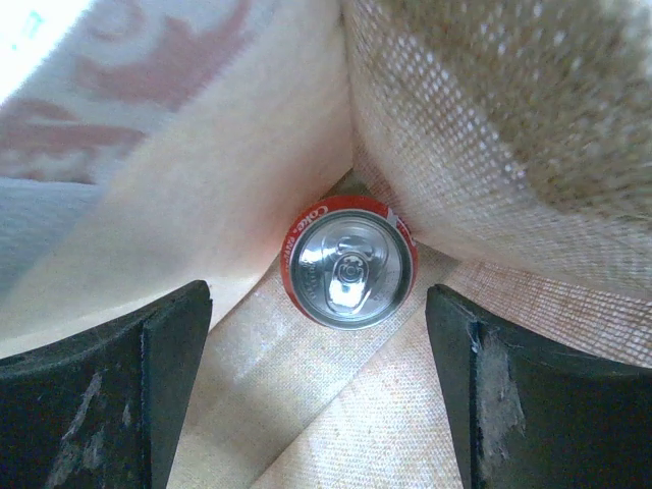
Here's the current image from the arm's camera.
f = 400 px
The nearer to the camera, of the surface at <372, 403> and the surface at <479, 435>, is the surface at <479, 435>.
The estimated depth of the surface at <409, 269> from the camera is 7 inches.
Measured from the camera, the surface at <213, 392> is 11 inches away.
